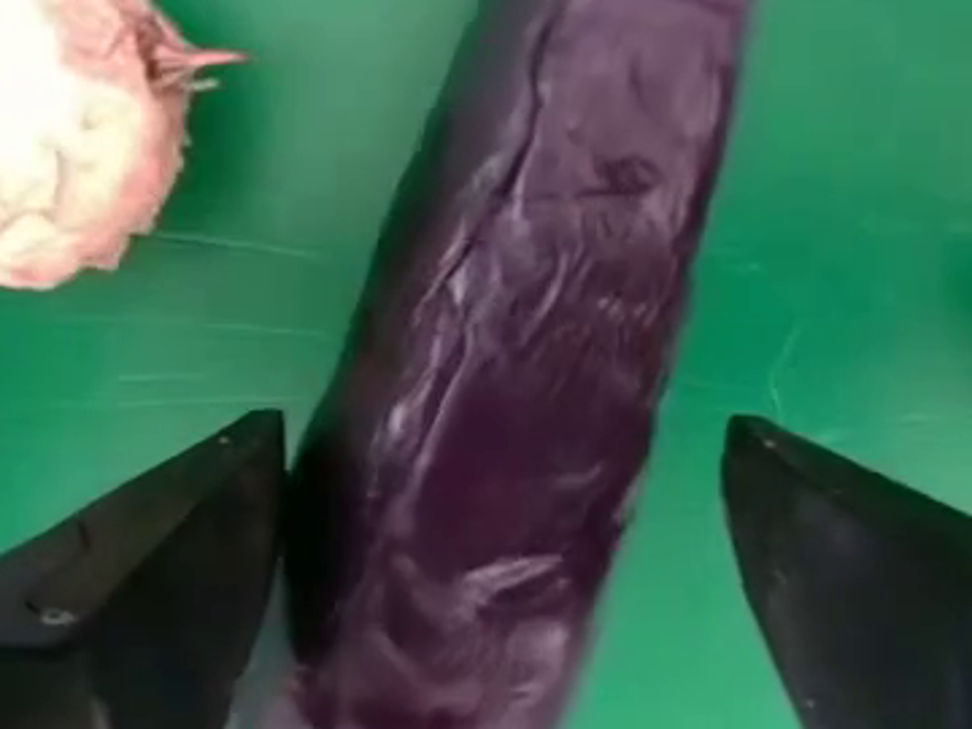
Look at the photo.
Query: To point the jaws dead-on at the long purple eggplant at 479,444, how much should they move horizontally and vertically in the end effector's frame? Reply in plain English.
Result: The alignment correction needed for the long purple eggplant at 479,444 in the gripper's own frame is 0.5 cm to the left and 1.0 cm up.
